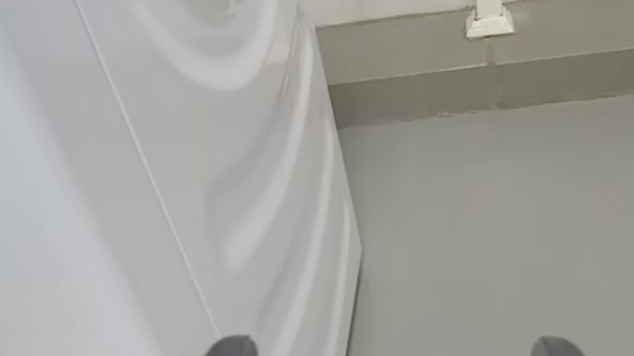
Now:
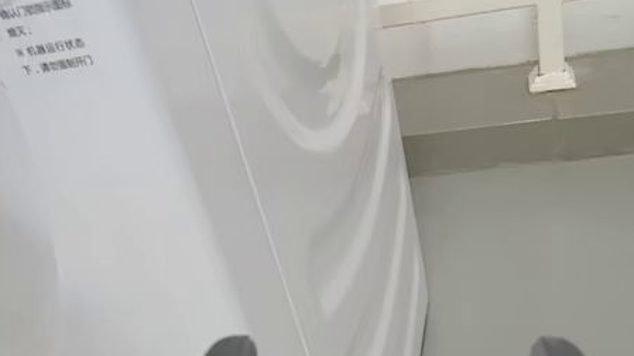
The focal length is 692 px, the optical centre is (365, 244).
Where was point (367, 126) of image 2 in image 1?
[283, 68]
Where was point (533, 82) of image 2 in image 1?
[470, 27]
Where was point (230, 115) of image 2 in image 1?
[95, 39]
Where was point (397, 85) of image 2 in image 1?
[324, 29]
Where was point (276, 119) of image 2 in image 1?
[160, 49]
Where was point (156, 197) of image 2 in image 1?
out of view
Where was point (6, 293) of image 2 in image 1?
out of view
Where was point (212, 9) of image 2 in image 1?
out of view
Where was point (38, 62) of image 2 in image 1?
out of view
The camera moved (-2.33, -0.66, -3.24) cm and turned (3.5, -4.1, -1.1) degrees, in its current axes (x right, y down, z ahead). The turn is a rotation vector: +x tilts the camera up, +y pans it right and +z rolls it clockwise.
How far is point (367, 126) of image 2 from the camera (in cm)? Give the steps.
Match in image 1: (283, 68)
Lens distortion: small
Without the rotation = (283, 68) rotated by (-3.5, 4.1, 1.1) degrees = (337, 112)
Parallax in x = 337 - 367 = -30 px
Pixels from centre = 337 - 365 = -28 px
Depth = (focal length * move right - pixels from centre * move ahead) / parallax = (692 * (-2.33) - (-28) * (-3.24)) / (-30) = (-1612.36 - 90.72) / (-30) = -1703.08 / (-30) = 56.8 cm
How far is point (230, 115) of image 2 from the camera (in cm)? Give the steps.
Match in image 1: (95, 39)
Lens distortion: small
Without the rotation = (95, 39) rotated by (-3.5, 4.1, 1.1) degrees = (158, 84)
Parallax in x = 158 - 230 = -72 px
Pixels from centre = 158 - 365 = -207 px
Depth = (focal length * move right - pixels from centre * move ahead) / parallax = (692 * (-2.33) - (-207) * (-3.24)) / (-72) = (-1612.36 - 670.68) / (-72) = -2283.04 / (-72) = 31.7 cm
